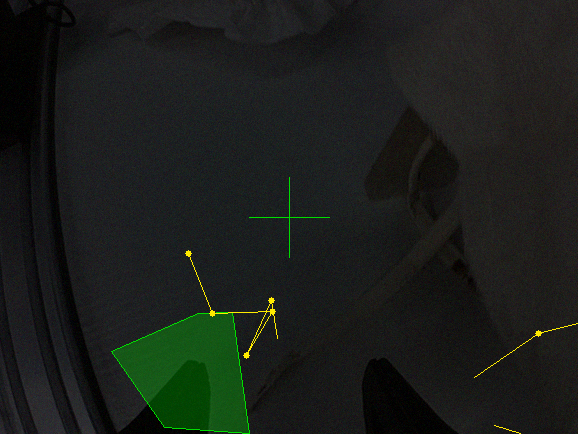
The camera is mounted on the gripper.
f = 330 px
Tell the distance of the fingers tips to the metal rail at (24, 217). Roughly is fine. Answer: 19 centimeters
